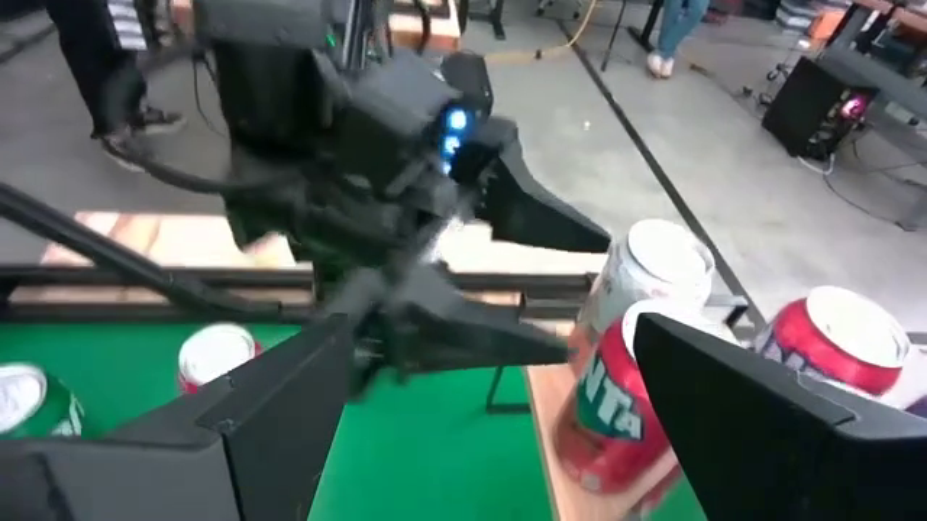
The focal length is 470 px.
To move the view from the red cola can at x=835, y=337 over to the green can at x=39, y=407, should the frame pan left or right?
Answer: left
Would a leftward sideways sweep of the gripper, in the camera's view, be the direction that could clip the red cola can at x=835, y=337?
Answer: no
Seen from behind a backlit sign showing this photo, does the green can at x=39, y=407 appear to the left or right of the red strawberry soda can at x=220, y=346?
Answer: right
